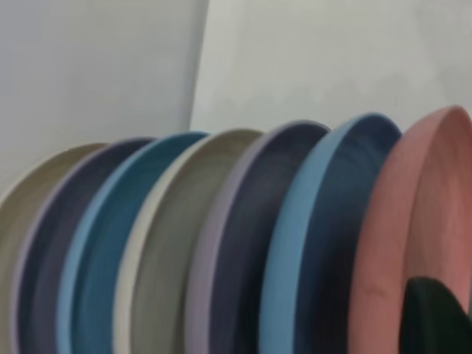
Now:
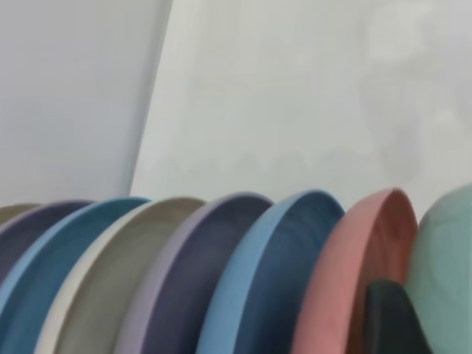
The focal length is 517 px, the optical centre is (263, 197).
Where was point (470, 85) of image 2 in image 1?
out of view
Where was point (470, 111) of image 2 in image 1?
out of view
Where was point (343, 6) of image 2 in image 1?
out of view
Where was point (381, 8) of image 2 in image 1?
out of view
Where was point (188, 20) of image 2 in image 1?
out of view
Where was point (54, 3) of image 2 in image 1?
out of view
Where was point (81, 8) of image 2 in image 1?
out of view
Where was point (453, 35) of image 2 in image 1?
out of view
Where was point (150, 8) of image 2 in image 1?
out of view
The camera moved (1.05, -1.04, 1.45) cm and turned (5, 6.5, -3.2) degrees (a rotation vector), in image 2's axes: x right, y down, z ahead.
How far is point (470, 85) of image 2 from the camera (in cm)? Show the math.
In image 1: out of view, so can't triangulate
Depth by eye ≈ 32.9 cm
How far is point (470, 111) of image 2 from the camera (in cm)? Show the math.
In image 1: out of view, so can't triangulate
Depth by eye ≈ 32.4 cm
